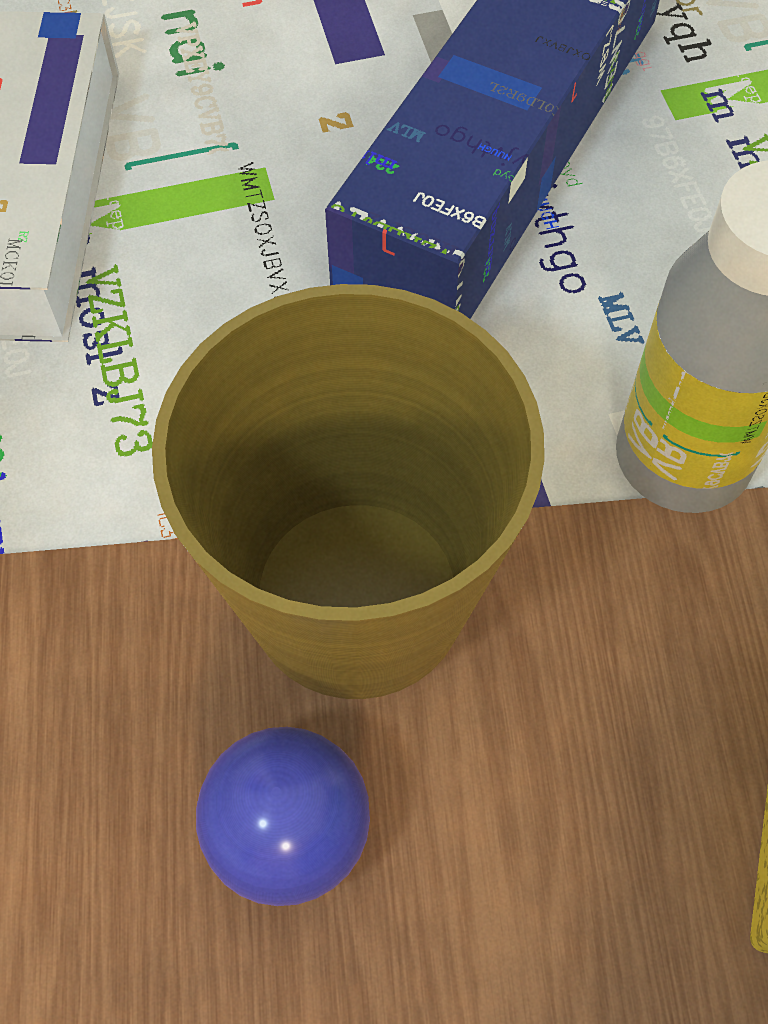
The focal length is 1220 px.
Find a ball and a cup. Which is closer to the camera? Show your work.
Ball: pixel (282, 816), depth ≈ 27.9 cm
Cup: pixel (349, 477), depth ≈ 35.0 cm
Compare the depths: 27.9 < 35.0
Closer: ball
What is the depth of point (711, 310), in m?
0.293
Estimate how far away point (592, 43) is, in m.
0.398
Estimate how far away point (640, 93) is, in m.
0.447
